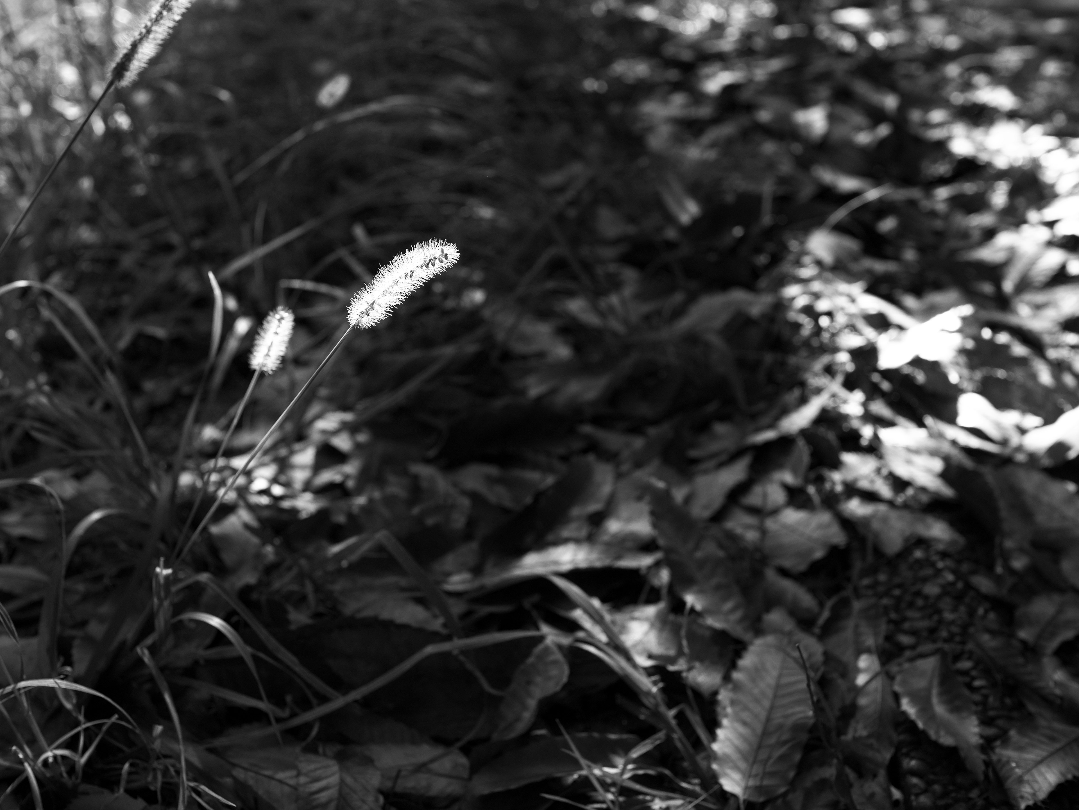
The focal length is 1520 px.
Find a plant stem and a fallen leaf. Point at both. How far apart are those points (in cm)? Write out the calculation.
Plant stem: at (259, 448), depth ≈ 72.2 cm
Fallen leaf: at (550, 759), depth ≈ 81.0 cm
Difference across the image ≈ 21.9 cm
Depth difference = 81.0 - 72.2 = 8.8 cm
Total distance = sqrt(difference across the image^2 + depth difference^2) = sqrt(21.9^2 + 8.8^2) = 23.6 cm
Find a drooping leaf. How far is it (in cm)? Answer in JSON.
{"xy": [862, 678], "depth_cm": 84.8}
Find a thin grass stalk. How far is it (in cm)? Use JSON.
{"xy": [202, 386], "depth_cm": 94.2}
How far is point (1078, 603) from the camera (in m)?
0.878
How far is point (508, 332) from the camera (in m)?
1.136
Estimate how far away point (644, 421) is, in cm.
108.7
